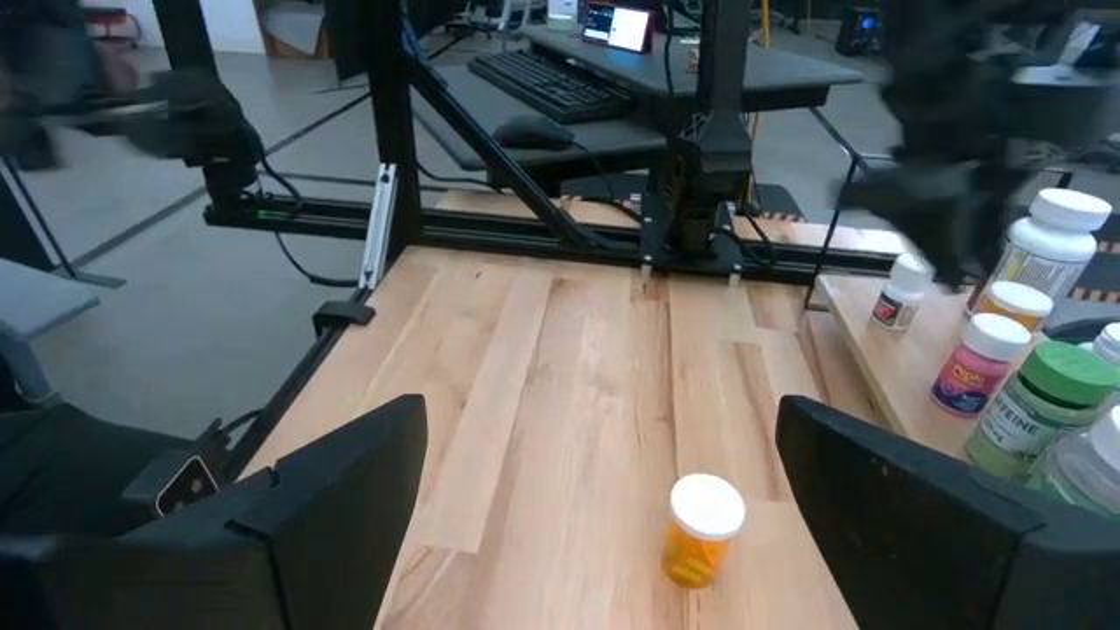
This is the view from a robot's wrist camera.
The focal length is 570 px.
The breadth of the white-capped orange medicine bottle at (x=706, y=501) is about 0.039 meters.
